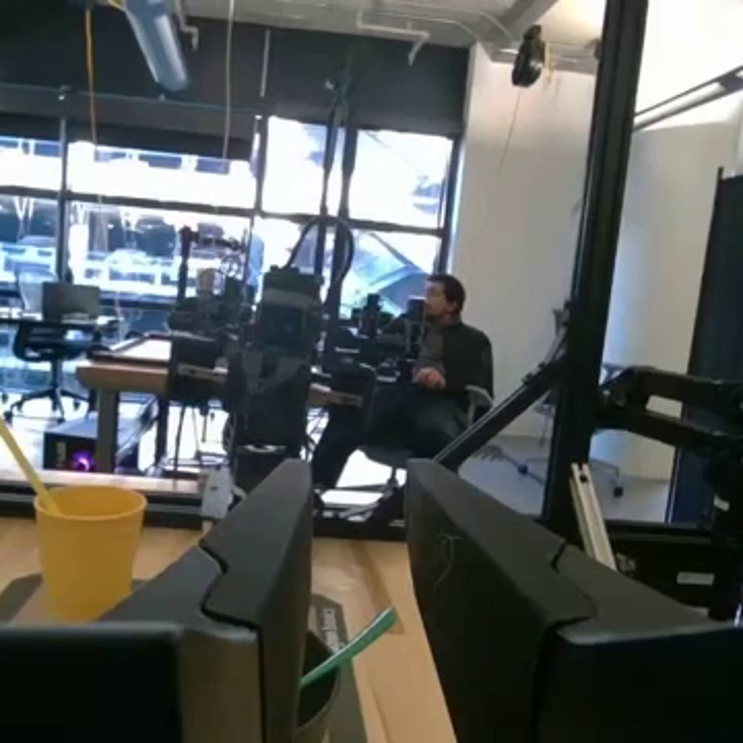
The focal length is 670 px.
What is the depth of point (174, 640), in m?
0.04
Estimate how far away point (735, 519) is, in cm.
82.5
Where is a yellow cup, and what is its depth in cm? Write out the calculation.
Position in the image: (87, 533)
Endpoints: (40, 553), (135, 553)
Size in the image = 135 - 40 = 95 px
True size ≈ 6.8 cm
Depth = focal length · true size / size in the image = 670 · 6.8 / 95 = 48.0 cm
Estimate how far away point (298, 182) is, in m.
4.45
